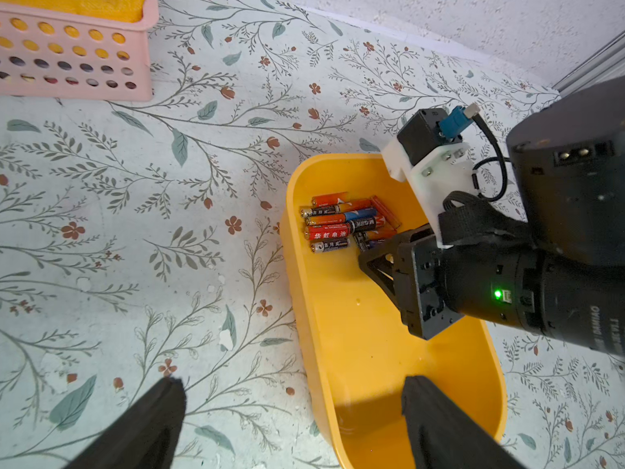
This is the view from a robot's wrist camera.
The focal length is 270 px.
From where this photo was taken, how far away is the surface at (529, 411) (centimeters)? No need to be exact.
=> 32 centimeters
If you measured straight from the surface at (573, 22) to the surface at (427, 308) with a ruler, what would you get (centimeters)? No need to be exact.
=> 65 centimeters
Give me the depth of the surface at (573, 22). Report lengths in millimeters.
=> 515 millimeters
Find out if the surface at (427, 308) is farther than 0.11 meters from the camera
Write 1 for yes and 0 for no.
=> 1
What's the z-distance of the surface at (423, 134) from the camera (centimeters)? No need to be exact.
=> 19 centimeters
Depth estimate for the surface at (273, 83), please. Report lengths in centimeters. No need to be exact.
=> 33 centimeters
